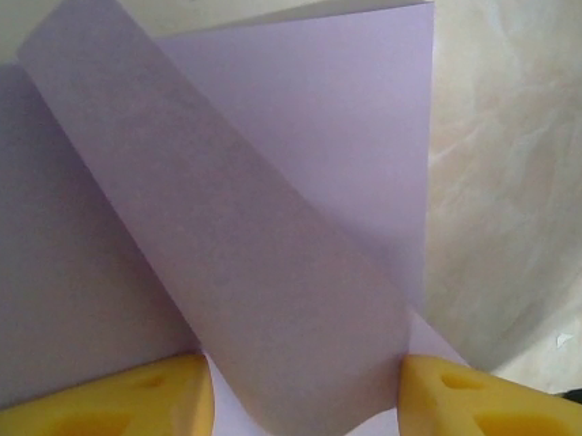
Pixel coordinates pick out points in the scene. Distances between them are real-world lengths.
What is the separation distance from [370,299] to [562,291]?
0.137 m

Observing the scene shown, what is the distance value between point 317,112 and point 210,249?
3.1 centimetres

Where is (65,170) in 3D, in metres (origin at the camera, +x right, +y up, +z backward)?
(-0.029, 0.006, -0.070)

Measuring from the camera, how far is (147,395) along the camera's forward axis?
0.252 feet

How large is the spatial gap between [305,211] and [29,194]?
0.043 metres

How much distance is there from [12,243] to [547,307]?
7.12 inches

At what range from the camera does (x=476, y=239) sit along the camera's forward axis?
14.5cm

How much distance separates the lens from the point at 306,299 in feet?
0.291

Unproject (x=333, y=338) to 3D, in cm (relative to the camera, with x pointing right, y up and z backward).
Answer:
(0.7, -2.0, -9.1)

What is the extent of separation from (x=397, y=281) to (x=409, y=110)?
0.133 feet

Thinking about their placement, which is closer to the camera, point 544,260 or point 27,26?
point 27,26

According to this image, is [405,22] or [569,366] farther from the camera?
[569,366]

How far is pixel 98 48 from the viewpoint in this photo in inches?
2.58

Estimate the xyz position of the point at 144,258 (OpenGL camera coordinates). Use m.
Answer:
(-0.022, -0.006, -0.081)

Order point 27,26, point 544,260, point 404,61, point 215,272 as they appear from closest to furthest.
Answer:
point 27,26 → point 215,272 → point 404,61 → point 544,260

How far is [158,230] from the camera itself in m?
0.078

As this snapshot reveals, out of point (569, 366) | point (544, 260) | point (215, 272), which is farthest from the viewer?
point (569, 366)

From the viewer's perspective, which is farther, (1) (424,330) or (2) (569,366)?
(2) (569,366)

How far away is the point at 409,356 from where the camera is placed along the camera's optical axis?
0.297 feet

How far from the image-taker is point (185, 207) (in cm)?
7.9

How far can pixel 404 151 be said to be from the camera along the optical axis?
0.371ft

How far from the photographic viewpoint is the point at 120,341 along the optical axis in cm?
8.3
